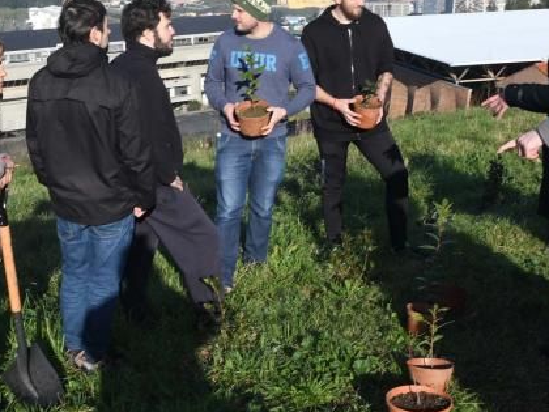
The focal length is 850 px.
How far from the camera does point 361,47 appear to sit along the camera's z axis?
6.15 meters

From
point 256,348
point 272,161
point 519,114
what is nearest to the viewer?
point 256,348

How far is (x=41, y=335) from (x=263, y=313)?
4.27 feet

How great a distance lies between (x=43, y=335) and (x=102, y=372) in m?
0.57

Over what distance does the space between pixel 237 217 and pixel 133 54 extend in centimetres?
135

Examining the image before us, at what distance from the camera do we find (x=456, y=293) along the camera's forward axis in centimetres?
512

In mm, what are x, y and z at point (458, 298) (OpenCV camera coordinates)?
(1087, 548, 5106)

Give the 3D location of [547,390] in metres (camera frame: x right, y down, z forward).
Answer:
(1.39, 0.94, 4.43)

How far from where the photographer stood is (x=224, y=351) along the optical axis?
4665mm

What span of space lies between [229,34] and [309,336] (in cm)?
220

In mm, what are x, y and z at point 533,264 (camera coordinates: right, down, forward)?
(1859, 419, 6187)

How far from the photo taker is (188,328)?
5.02m

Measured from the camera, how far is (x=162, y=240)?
16.9 ft

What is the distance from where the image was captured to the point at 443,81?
24.9 metres

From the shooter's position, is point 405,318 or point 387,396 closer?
point 387,396

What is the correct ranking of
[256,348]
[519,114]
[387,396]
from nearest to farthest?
[387,396] → [256,348] → [519,114]

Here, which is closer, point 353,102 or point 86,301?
point 86,301

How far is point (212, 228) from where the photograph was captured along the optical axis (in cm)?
528

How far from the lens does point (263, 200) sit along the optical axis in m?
5.90

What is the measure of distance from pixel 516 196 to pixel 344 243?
2.77 meters

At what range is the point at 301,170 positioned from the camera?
9137 millimetres

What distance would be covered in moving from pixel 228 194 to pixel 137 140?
4.92 ft
